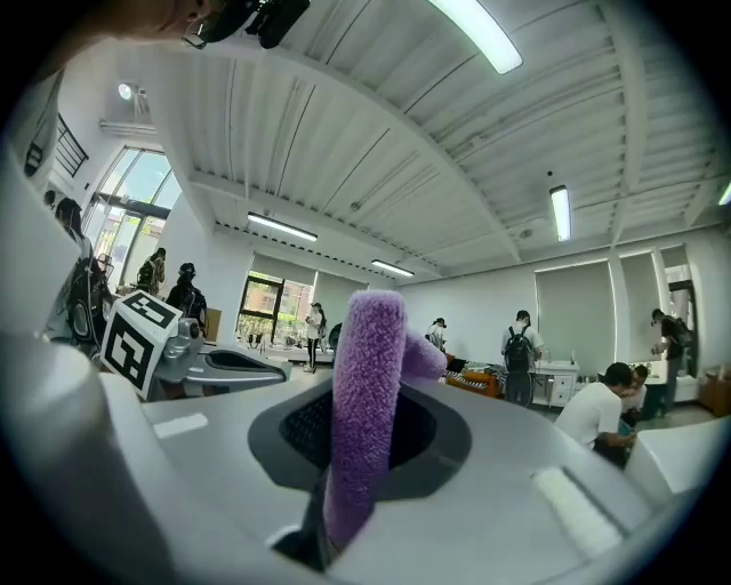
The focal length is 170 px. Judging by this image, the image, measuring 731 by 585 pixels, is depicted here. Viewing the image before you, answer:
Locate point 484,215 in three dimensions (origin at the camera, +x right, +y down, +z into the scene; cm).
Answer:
(152.2, -86.6, 185.0)

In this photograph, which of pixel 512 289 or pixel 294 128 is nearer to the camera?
pixel 294 128

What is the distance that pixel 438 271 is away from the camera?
4.187 metres

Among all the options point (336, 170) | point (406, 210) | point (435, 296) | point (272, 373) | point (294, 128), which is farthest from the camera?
point (435, 296)

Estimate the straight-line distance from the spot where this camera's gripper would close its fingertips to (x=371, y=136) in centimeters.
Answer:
190.0

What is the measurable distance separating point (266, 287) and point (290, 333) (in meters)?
1.341

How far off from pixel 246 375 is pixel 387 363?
0.555ft

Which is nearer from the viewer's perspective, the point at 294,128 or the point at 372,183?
the point at 294,128

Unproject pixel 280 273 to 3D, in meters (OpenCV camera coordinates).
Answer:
(-2.225, -0.264, 4.290)

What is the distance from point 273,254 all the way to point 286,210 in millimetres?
2016

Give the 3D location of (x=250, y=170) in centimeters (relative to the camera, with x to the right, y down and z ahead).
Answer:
(-151.2, -149.7, 180.2)

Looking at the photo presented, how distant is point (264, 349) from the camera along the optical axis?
3654mm

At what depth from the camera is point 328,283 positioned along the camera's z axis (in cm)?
488.9

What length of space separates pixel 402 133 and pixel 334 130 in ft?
2.211

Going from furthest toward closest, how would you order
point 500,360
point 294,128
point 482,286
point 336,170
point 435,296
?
point 435,296 > point 482,286 > point 500,360 > point 336,170 > point 294,128

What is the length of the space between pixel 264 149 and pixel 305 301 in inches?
145.74

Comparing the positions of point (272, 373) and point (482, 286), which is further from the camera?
point (482, 286)

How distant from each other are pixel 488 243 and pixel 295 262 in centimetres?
440.9

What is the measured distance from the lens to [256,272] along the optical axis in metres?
3.956

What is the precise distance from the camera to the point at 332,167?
5.775ft

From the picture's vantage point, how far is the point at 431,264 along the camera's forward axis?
4.077 metres

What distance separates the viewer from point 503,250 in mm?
2833

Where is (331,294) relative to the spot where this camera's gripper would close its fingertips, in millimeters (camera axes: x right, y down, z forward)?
(-942, 250, 4798)

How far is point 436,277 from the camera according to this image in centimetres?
451.4

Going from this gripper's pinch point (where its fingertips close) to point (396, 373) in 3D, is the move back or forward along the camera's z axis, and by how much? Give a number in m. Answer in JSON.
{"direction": "back", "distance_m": 0.036}

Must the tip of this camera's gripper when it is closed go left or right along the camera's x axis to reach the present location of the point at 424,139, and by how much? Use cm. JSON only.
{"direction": "right", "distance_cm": 50.8}

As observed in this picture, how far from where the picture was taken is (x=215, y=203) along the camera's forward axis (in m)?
2.533
